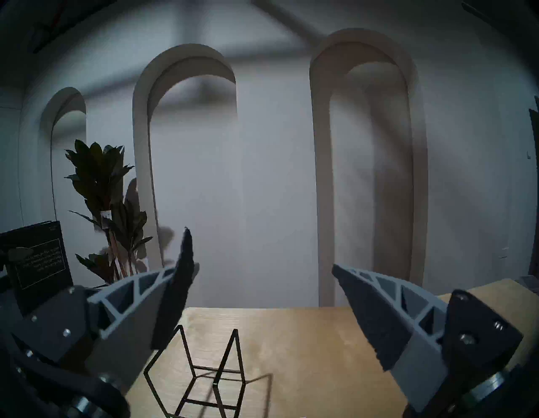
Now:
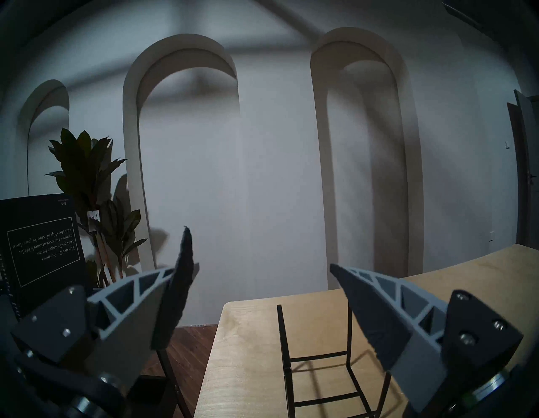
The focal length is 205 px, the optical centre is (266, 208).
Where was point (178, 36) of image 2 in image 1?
[182, 45]
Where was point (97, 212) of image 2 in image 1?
[109, 211]
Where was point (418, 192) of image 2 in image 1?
[423, 203]
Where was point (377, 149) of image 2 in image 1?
[382, 156]
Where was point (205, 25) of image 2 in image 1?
[207, 34]
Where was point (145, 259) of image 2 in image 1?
[152, 254]
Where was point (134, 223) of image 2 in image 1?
[141, 223]
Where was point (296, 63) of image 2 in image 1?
[294, 69]
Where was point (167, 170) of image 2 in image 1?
[174, 173]
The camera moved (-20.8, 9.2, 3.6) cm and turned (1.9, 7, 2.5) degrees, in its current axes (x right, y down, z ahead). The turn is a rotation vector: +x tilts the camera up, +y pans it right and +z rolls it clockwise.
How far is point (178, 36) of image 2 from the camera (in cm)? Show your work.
In image 1: (182, 45)
Lens distortion: too large to triangulate
Estimated depth ≈ 122.6 cm
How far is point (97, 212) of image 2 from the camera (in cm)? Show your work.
In image 1: (109, 211)
Lens distortion: too large to triangulate
Estimated depth ≈ 115.3 cm
